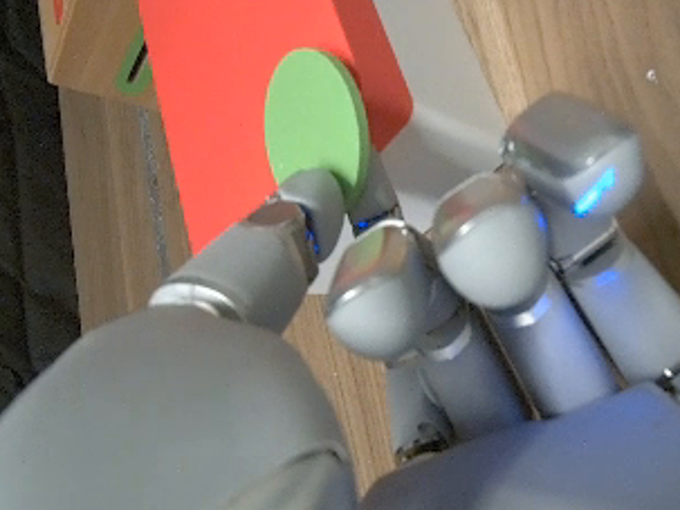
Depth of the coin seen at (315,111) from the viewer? About 0.129 meters.
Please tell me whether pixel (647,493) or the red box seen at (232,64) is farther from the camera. The red box seen at (232,64).
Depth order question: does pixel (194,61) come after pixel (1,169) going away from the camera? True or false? False.
